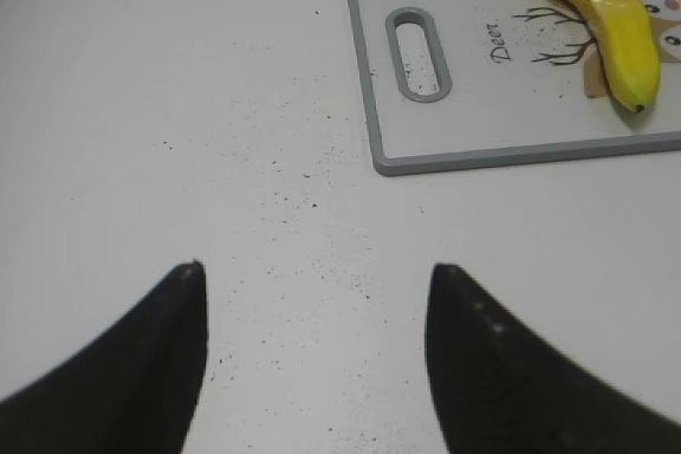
Q1. What is the remaining forward travel for the fingers to reach the banana at (611, 7)? (in centimeters)
A1. 34.2

Q2. What is the remaining forward travel for the fingers to reach the cutting board at (498, 84)? (in centimeters)
A2. 32.6

Q3. Is the cutting board at (498, 84) left or right of the robot hand?
A3. right

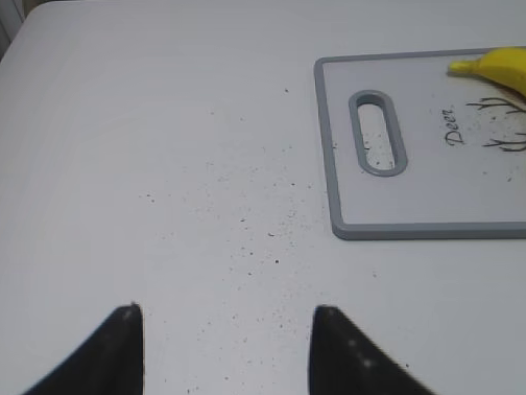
Q4. What is the remaining forward travel for the fingers to reach the cutting board at (435, 166)? (in centimeters)
A4. 31.1

Q5. Is the cutting board at (435, 166) left or right of the robot hand?
A5. right

